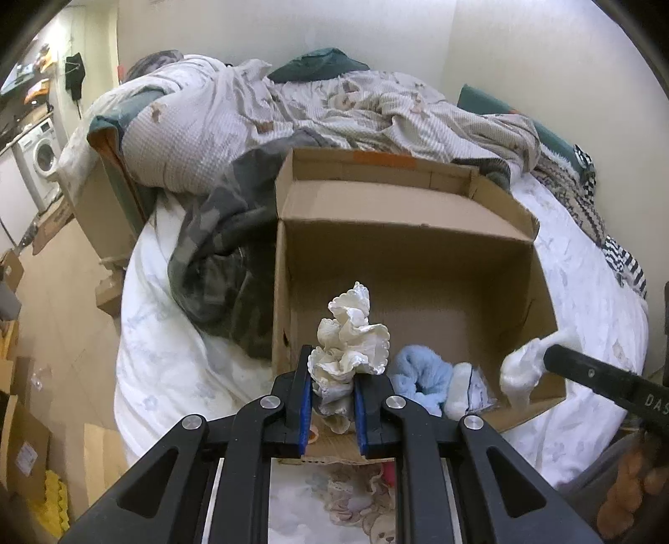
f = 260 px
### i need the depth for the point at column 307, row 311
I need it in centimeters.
Roughly 28.4 centimeters.

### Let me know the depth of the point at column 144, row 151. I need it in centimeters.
Roughly 29.8 centimeters.

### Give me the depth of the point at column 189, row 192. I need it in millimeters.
Roughly 393 millimeters.

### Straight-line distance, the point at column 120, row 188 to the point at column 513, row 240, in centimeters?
Roughly 62.3 centimeters.

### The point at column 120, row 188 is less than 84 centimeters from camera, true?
Yes.

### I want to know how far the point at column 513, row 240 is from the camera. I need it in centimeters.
Roughly 23.0 centimeters.

